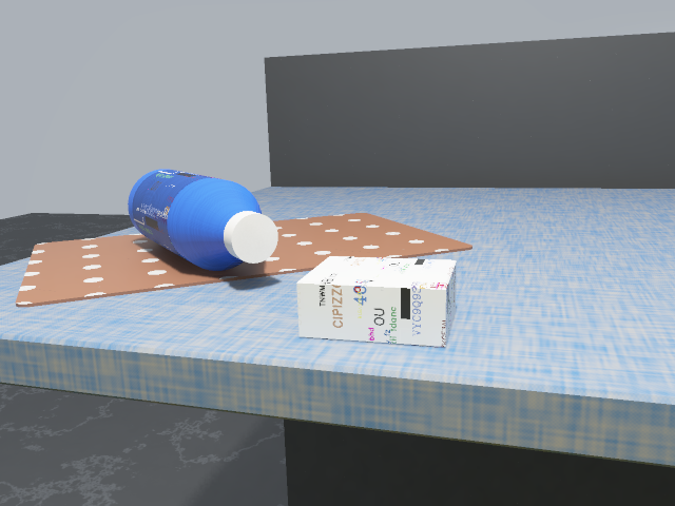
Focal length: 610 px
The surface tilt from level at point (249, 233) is 90 deg.
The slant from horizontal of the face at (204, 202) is 46 deg.
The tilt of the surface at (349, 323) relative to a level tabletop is 90 deg.
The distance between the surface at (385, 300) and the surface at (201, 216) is 0.16 m.
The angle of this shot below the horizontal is 13 deg.
